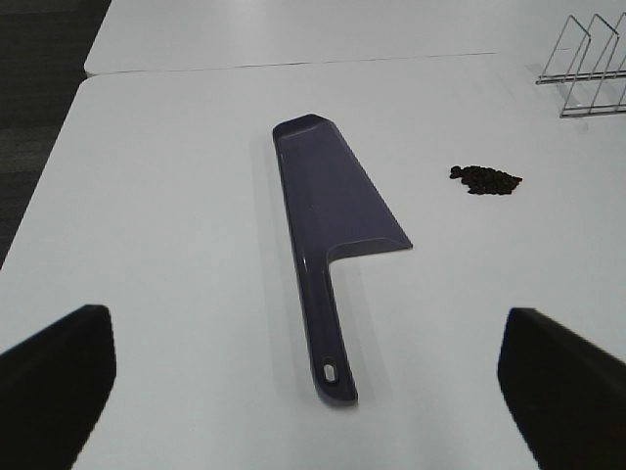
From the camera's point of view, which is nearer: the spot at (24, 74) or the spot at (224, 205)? The spot at (224, 205).
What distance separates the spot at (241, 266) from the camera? Approximately 18 in.
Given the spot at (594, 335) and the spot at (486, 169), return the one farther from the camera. The spot at (486, 169).
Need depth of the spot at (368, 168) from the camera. Approximately 22 in.
